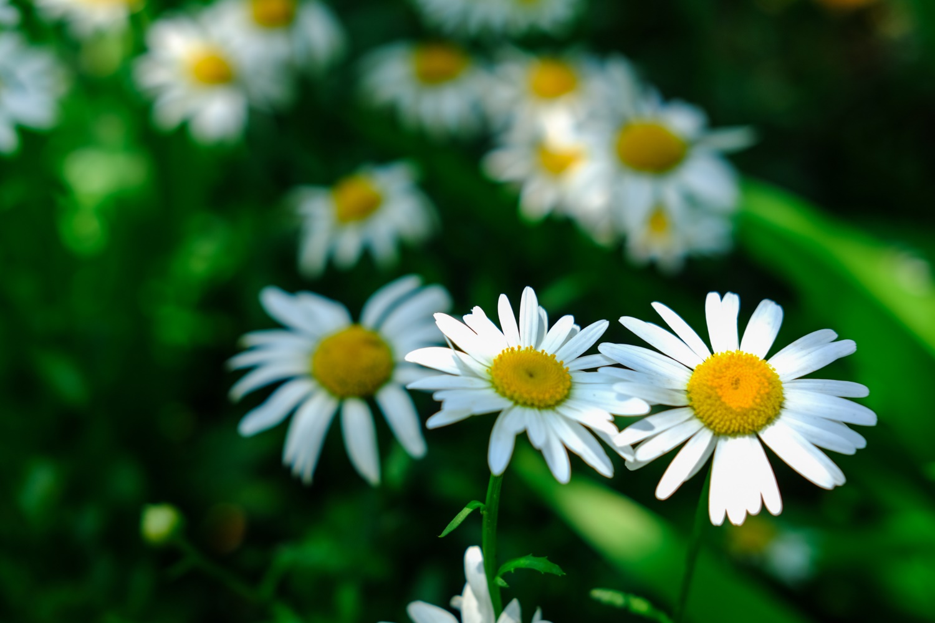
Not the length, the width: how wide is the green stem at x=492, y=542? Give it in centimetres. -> 0.3 centimeters
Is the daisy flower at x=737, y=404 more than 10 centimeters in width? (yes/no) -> No
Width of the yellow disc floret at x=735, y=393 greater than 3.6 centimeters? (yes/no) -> No
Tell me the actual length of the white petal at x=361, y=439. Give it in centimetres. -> 2.3 centimeters
